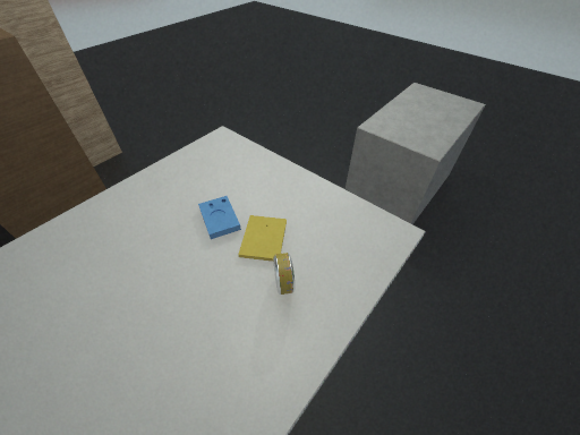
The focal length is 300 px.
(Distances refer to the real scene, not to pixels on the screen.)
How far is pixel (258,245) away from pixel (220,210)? around 153 mm
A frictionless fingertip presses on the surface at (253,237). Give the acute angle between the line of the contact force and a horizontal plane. around 90°
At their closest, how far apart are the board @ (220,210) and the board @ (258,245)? around 15 mm
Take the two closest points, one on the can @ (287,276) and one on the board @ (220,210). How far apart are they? around 147 mm
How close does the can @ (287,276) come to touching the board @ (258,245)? around 23 mm
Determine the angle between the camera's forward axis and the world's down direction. around 42°
